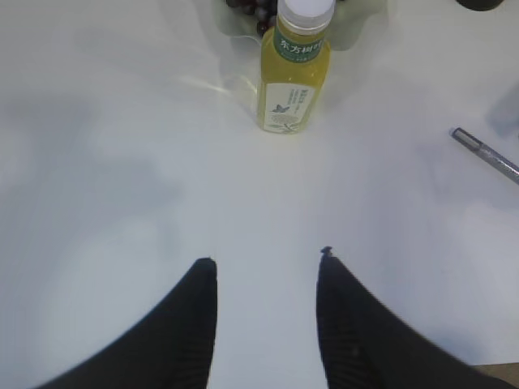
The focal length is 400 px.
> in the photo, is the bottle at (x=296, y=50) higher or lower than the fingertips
Higher.
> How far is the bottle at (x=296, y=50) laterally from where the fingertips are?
Right by 0.025 m.
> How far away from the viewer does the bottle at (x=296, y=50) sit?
0.316 m.
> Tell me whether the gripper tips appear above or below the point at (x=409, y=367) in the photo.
Above.
